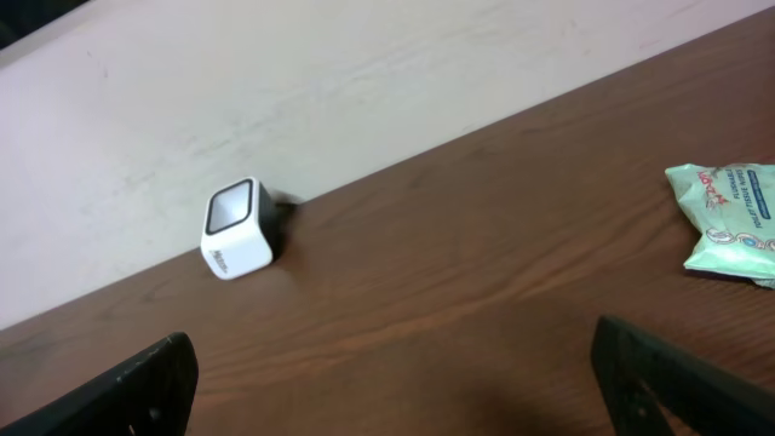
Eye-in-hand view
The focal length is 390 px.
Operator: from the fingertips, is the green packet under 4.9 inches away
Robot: No
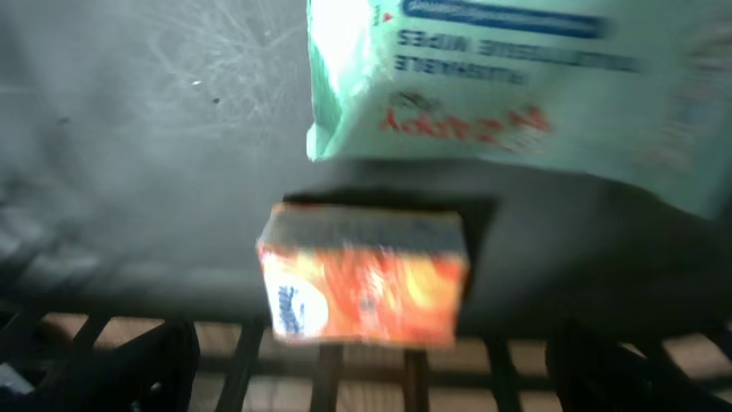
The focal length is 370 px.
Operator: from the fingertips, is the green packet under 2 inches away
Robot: No
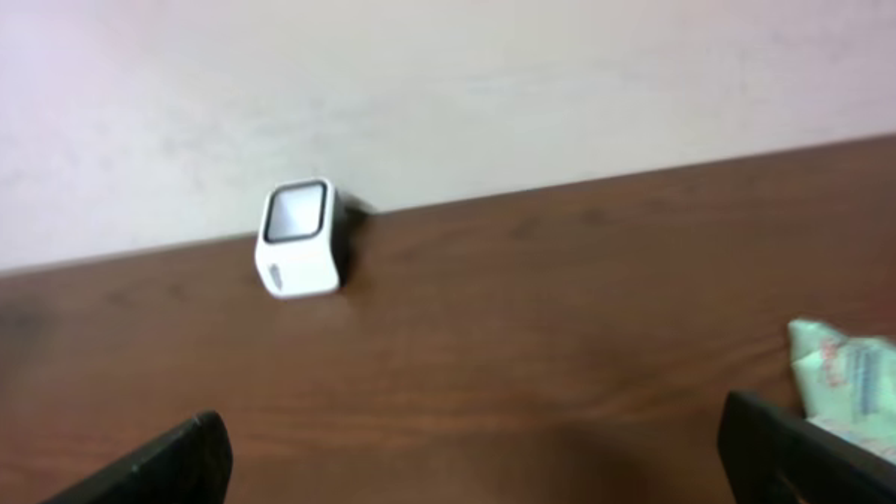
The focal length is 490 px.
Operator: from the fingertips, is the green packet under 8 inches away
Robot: No
